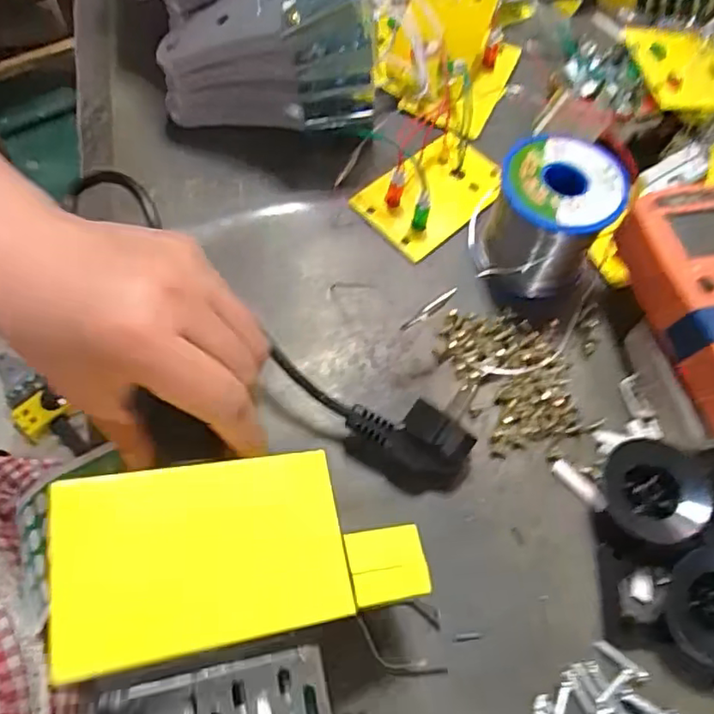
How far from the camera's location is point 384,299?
0.340m

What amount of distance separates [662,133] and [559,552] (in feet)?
0.986

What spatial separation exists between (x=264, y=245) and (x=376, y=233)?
6.8 cm

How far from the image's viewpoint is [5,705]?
0.884ft

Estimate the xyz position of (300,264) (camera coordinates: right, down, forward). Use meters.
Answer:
(-0.032, -0.052, 0.336)

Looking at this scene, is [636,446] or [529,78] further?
[529,78]

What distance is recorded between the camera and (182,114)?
1.266ft

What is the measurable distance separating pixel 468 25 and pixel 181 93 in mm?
196

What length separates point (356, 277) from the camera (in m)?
0.343

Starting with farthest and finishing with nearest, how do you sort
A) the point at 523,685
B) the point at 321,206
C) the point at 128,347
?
the point at 321,206 > the point at 523,685 > the point at 128,347

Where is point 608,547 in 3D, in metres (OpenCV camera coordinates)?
(0.120, 0.091, 0.284)

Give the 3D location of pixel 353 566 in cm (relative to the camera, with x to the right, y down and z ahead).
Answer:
(-0.1, 7.8, 21.9)

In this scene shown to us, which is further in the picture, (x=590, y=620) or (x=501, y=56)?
(x=501, y=56)

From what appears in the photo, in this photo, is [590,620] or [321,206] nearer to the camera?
[590,620]

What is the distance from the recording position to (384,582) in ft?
0.724

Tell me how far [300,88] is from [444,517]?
25.5 cm

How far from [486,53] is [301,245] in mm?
217

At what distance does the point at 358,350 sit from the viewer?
0.323 meters

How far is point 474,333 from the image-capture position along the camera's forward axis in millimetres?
331

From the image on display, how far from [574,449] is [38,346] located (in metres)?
0.251

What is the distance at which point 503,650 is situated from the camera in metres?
0.262

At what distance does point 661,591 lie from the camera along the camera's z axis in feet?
0.914

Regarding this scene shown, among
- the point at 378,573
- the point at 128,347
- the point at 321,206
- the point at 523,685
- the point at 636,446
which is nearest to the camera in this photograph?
the point at 128,347
